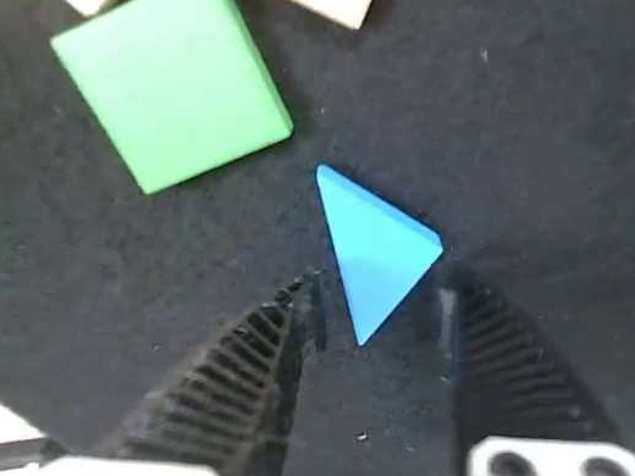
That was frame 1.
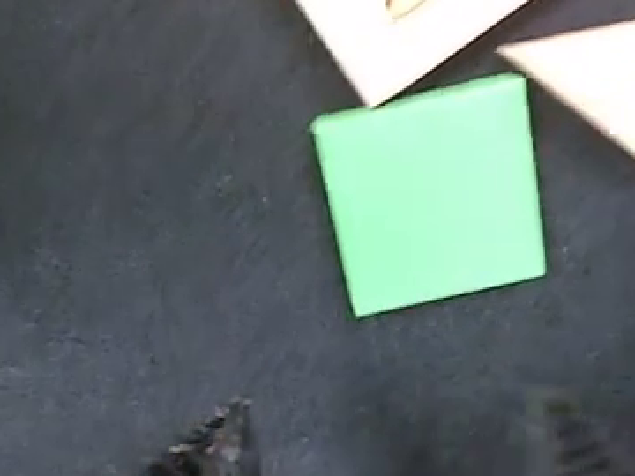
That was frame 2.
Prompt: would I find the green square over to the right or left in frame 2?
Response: Right

